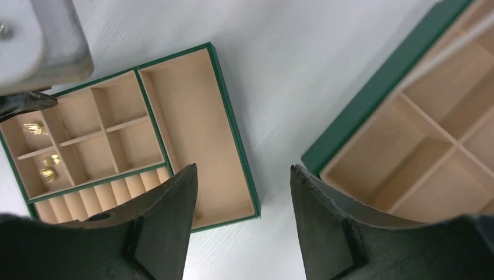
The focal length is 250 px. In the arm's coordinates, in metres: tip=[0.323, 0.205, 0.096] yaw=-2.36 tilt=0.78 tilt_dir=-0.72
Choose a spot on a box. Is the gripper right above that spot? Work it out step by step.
Box: at (143, 122)
Where the gripper would land: (250, 147)
Gap right in the picture ≈ -0.104 m
Gap up in the picture ≈ 0.024 m
Picture right, in the arm's axes = (cos(yaw), sin(yaw)) = (cos(-2.36), sin(-2.36)) = (-0.710, -0.704)
Picture up, in the arm's axes = (-sin(yaw), cos(yaw)) = (0.704, -0.710)
Move = gap right · picture right + gap up · picture up = -0.104 · (-0.710, -0.704) + 0.024 · (0.704, -0.710) = (0.091, 0.056) m
Goal = tip + move = (0.323, 0.205) + (0.091, 0.056) = (0.414, 0.261) m
Length of the move = √(0.091² + 0.056²) = 0.107 m
Lined up (within 0.02 m)? 0.107 ≥ 0.02, so no
